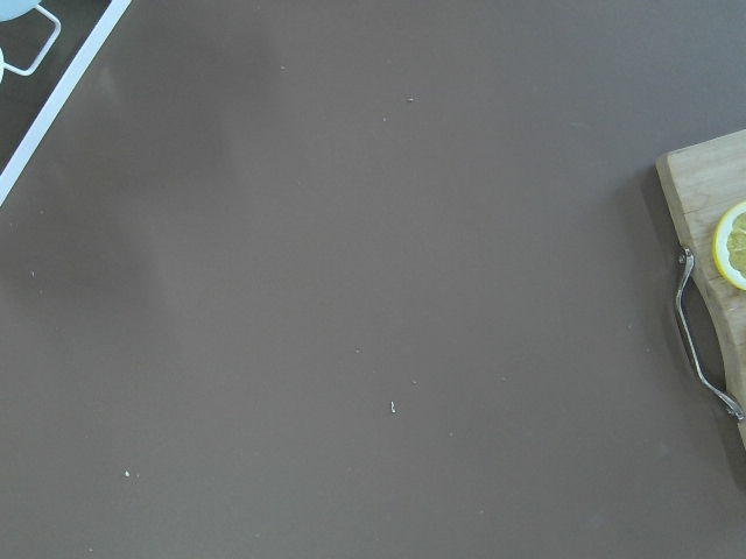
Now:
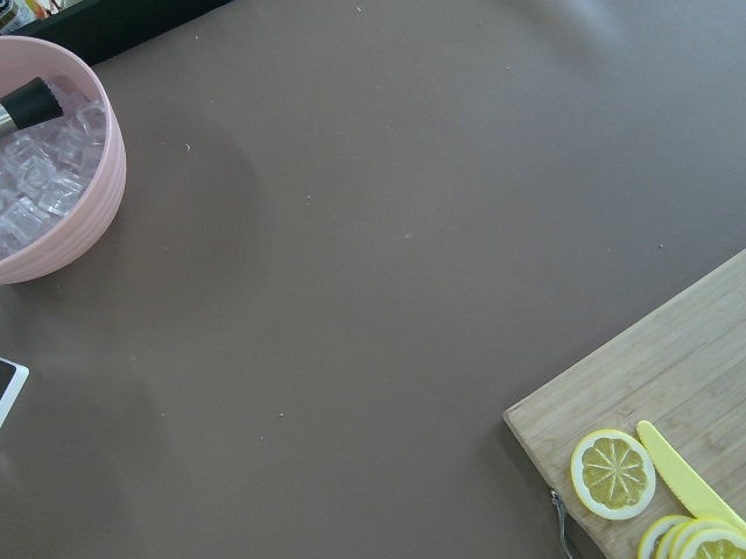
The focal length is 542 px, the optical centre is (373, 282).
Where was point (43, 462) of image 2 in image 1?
[147, 88]
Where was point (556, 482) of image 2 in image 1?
[695, 239]
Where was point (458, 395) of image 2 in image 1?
[612, 128]
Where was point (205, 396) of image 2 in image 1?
[331, 60]
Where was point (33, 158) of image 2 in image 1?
out of view
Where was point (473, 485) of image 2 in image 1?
[599, 224]
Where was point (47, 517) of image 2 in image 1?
[147, 145]
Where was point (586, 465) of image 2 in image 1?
[736, 229]
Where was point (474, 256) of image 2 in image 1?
out of view
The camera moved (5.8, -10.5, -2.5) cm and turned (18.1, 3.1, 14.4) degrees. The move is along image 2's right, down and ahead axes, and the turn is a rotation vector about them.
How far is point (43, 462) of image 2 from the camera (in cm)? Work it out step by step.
Match in image 1: (147, 88)
Lens distortion: small
Corrected for the turn = (147, 88) rotated by (-18.1, -3.1, -14.4) degrees = (103, 326)
Shift in y = 326 - 462 = -136 px
Pixels from centre = 326 - 282 = 44 px
Depth = (focal length * move down - pixels from centre * move ahead) / shift = (542 * (-10.5) - 44 * (-2.5)) / (-136) = (-5691 - (-110)) / (-136) = -5581 / (-136) = 41.0 cm
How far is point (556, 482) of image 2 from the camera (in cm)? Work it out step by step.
Match in image 1: (695, 239)
Lens distortion: small
Corrected for the turn = (695, 239) rotated by (-18.1, -3.1, -14.4) degrees = (658, 335)
Shift in y = 335 - 482 = -147 px
Pixels from centre = 335 - 282 = 53 px
Depth = (focal length * move down - pixels from centre * move ahead) / shift = (542 * (-10.5) - 53 * (-2.5)) / (-147) = (-5691 - (-132.5)) / (-147) = -5558.5 / (-147) = 37.8 cm
